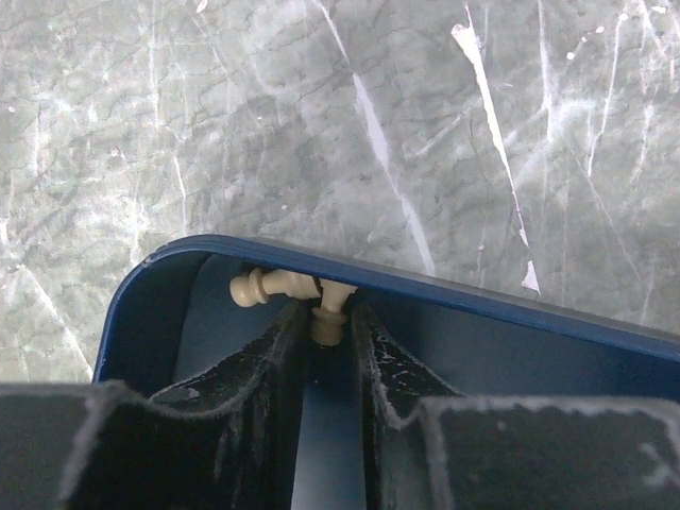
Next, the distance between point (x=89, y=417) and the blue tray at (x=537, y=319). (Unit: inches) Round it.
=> about 3 inches
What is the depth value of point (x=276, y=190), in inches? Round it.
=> about 6 inches
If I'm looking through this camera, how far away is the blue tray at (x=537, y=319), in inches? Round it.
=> about 4 inches
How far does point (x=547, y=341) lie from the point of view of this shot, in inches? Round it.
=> about 6 inches
